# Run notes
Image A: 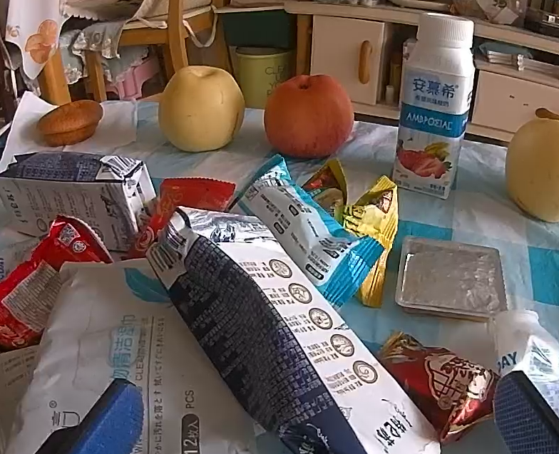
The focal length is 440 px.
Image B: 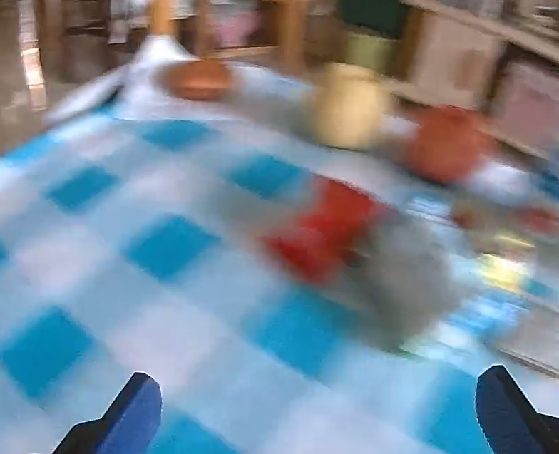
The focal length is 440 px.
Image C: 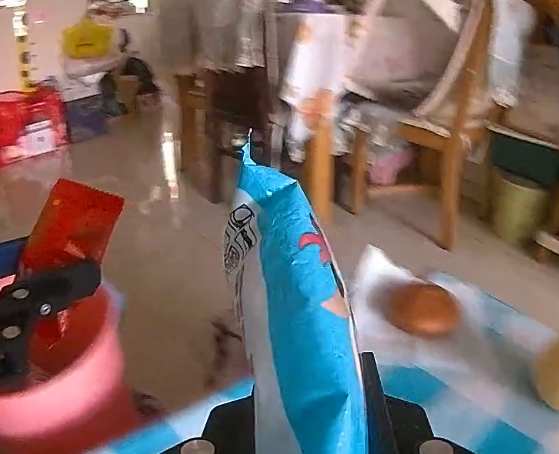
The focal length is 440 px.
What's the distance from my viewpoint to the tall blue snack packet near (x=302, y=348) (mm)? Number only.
80
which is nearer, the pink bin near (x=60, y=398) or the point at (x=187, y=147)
pink bin near (x=60, y=398)
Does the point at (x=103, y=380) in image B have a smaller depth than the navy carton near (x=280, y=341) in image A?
no
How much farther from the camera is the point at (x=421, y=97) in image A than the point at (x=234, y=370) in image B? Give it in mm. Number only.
60
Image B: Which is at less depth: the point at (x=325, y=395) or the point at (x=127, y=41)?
point at (x=325, y=395)
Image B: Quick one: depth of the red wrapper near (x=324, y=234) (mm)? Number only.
281
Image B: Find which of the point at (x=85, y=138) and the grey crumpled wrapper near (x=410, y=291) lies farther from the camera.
point at (x=85, y=138)
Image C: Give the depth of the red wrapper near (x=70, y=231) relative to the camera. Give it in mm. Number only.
198
